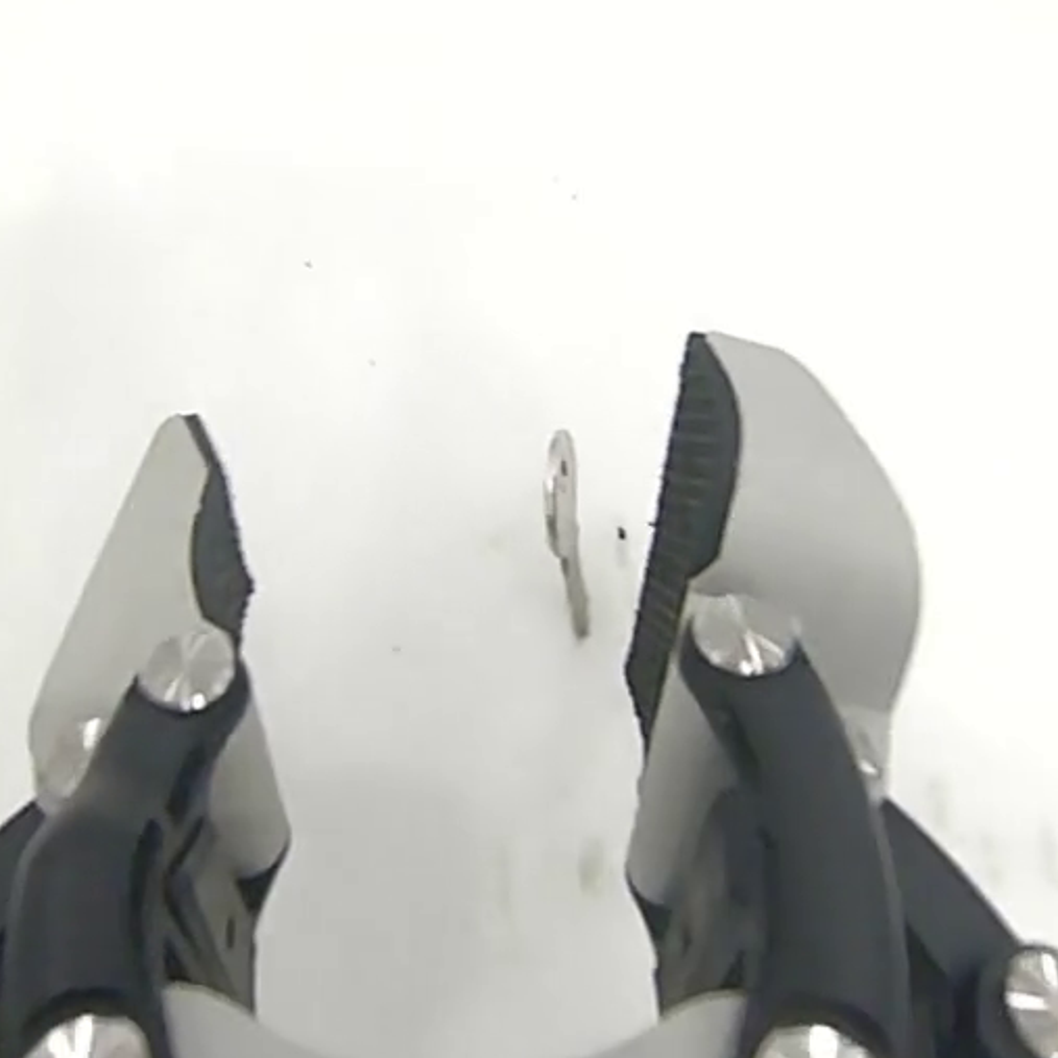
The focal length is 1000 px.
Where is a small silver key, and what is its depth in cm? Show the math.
Location: (562, 526)
Endpoints: (555, 433), (572, 630)
Size in the image = √((572 - 555)² + (630 - 433)²) = 198 px
Real size ≈ 3.1 cm
Depth = focal length × real size / size in the image = 1000 × 3.1 / 198 = 15.7 cm
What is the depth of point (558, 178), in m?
0.180
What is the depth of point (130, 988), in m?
0.062
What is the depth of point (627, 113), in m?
0.186
